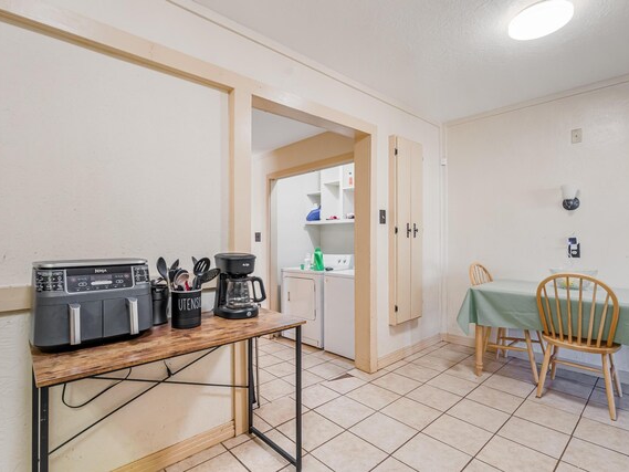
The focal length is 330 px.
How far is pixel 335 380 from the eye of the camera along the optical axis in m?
2.69

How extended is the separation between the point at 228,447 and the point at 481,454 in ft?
4.52

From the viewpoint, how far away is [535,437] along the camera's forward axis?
1.93 meters

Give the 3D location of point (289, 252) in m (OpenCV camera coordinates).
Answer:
(-0.34, 0.22, 4.33)

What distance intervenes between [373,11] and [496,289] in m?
2.20

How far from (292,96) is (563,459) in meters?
2.60

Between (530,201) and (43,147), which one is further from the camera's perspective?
(530,201)

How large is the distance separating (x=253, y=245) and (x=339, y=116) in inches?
87.4

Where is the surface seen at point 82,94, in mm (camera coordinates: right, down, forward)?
(-1041, -634, 1439)

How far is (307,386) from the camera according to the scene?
258 cm

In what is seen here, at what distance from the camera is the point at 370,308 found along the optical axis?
281cm

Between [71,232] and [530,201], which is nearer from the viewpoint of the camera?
[71,232]

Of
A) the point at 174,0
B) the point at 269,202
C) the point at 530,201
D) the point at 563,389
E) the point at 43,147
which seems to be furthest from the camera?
the point at 269,202

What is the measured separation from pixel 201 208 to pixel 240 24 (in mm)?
1136

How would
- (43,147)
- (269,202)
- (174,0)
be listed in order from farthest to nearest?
(269,202), (174,0), (43,147)

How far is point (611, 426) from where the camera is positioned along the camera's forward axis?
2046mm

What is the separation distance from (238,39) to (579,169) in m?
2.98

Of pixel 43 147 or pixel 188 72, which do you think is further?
pixel 188 72

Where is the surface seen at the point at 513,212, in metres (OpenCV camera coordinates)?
(1.96, -0.23, 3.26)

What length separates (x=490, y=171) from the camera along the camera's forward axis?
3.41 m

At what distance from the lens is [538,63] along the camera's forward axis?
2476 millimetres

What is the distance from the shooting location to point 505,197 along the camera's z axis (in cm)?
331

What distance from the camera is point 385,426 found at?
6.68ft
